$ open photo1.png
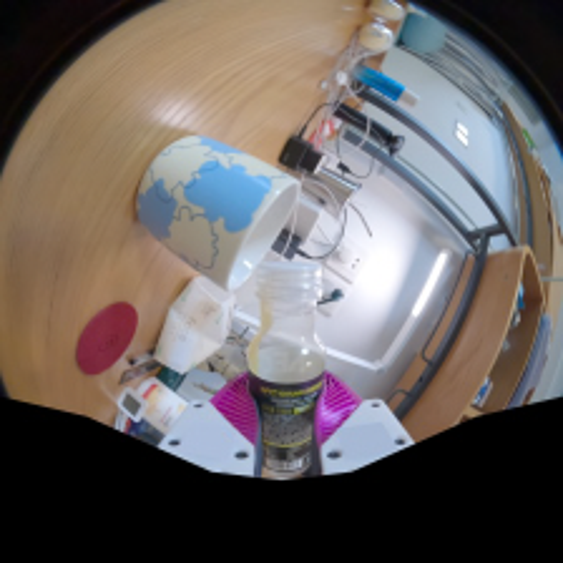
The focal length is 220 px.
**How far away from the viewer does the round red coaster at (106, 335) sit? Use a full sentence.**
The distance between the lens and the round red coaster at (106, 335) is 142 millimetres.

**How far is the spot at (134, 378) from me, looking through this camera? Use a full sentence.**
The z-distance from the camera to the spot at (134, 378) is 243 millimetres.

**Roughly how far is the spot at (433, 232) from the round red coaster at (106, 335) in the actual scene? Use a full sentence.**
The spot at (433, 232) and the round red coaster at (106, 335) sit about 722 millimetres from each other.

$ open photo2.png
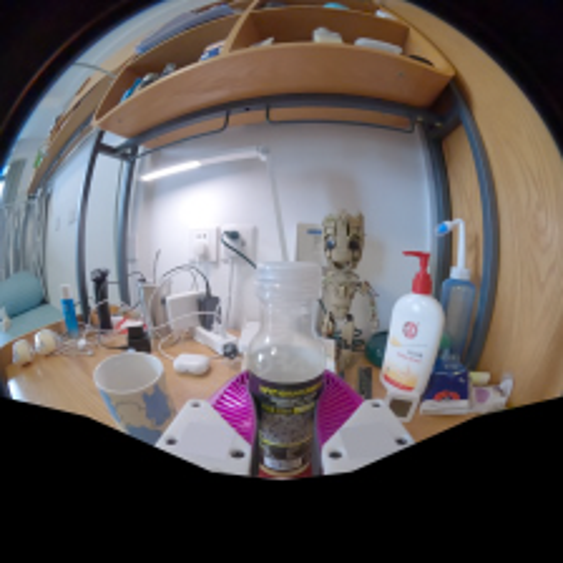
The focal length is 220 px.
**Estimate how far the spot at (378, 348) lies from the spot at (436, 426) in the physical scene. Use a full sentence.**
Between the spot at (436, 426) and the spot at (378, 348), the distance is 192 millimetres.

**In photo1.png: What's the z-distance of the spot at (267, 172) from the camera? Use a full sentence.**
The distance between the lens and the spot at (267, 172) is 106 millimetres.

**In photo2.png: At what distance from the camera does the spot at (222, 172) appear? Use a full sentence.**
The distance from the camera to the spot at (222, 172) comes out to 490 millimetres.

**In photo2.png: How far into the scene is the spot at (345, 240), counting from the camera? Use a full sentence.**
Measured from the camera, the spot at (345, 240) is 306 millimetres away.

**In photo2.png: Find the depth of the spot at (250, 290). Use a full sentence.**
As far as I can tell, the spot at (250, 290) is 515 millimetres from the camera.

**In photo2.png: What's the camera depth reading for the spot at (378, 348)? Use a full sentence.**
The z-distance from the camera to the spot at (378, 348) is 347 millimetres.

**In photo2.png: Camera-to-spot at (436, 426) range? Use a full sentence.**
The distance from the camera to the spot at (436, 426) is 166 millimetres.

